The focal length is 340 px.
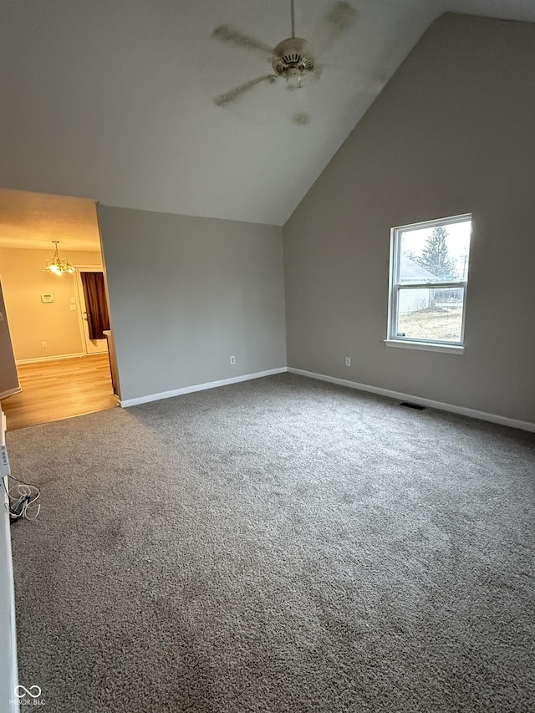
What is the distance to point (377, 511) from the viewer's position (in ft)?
6.63

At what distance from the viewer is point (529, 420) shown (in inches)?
120

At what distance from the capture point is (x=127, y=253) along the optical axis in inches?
156

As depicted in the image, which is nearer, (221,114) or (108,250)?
(221,114)

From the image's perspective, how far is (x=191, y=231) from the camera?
4418mm

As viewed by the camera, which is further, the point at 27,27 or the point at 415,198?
the point at 415,198

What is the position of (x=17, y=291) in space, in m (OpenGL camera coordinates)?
(-4.98, 1.30, -6.75)

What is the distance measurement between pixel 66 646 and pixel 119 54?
3.55m

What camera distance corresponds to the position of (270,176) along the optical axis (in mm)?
4293

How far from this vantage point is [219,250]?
15.4 feet

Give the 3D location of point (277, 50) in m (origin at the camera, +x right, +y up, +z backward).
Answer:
(0.06, 1.84, -2.03)

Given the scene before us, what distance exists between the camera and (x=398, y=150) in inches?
143

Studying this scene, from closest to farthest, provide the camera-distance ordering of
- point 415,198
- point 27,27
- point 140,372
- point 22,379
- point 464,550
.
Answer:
1. point 464,550
2. point 27,27
3. point 415,198
4. point 140,372
5. point 22,379

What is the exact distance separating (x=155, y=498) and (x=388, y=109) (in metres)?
4.36

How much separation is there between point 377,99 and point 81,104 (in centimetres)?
299

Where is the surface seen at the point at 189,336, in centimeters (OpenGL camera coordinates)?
(-106, 27, -457)

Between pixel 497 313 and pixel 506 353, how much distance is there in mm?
384

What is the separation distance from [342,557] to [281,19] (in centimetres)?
374

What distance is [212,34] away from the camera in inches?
100

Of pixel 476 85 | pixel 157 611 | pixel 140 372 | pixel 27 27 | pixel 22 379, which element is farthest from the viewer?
pixel 22 379

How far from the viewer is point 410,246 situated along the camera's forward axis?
149 inches

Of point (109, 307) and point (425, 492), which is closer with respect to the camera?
point (425, 492)

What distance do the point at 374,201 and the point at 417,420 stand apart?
254 centimetres
